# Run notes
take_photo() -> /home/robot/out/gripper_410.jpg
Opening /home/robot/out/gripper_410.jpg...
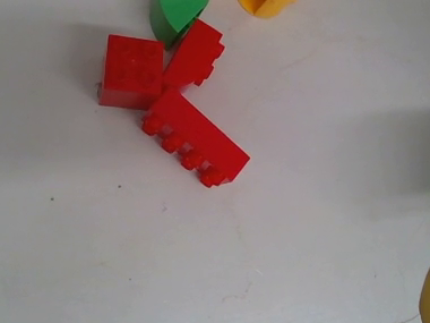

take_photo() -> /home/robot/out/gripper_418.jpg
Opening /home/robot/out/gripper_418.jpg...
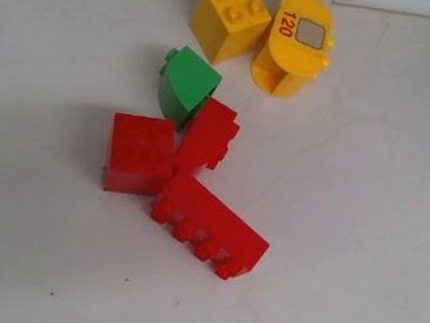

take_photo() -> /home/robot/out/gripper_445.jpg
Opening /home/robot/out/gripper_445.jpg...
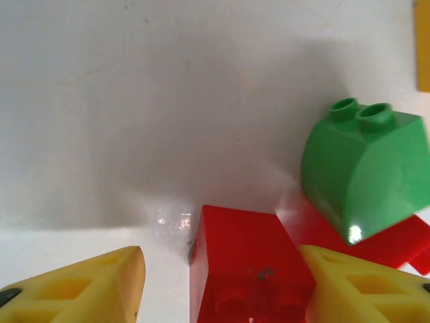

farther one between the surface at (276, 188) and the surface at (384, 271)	The surface at (276, 188)
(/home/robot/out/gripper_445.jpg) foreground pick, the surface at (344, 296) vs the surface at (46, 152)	The surface at (344, 296)
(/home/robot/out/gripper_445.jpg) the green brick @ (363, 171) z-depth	7 centimetres
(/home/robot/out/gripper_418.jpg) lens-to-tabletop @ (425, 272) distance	33 centimetres
